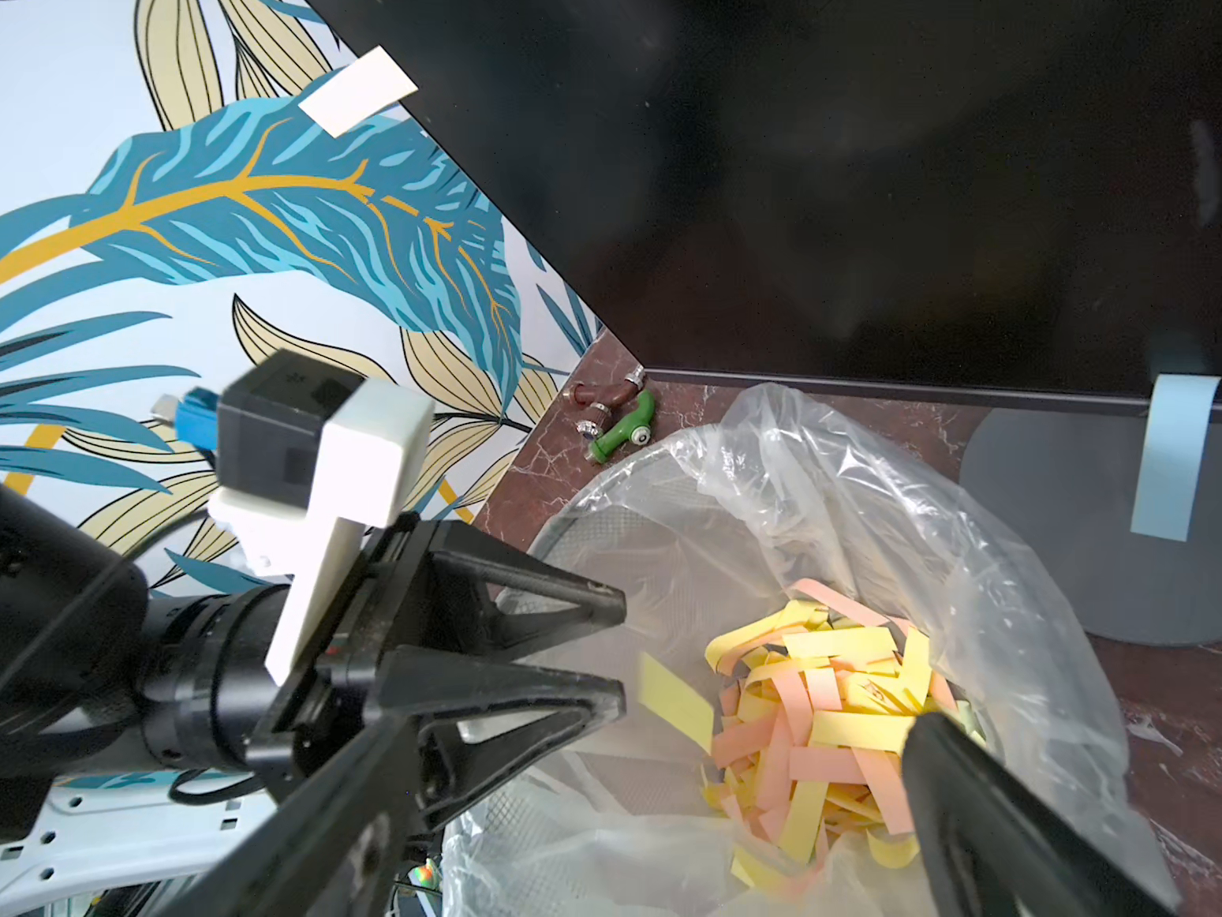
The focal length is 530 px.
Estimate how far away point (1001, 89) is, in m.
0.154
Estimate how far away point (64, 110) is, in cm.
40.6
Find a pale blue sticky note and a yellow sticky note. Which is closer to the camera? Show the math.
Pale blue sticky note: at (1183, 392), depth ≈ 23.2 cm
Yellow sticky note: at (667, 698), depth ≈ 35.1 cm
Depths: 23.2 < 35.1
Closer to the camera: pale blue sticky note
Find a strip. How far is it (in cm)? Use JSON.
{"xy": [809, 586], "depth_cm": 33.7}
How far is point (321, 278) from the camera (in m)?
0.560
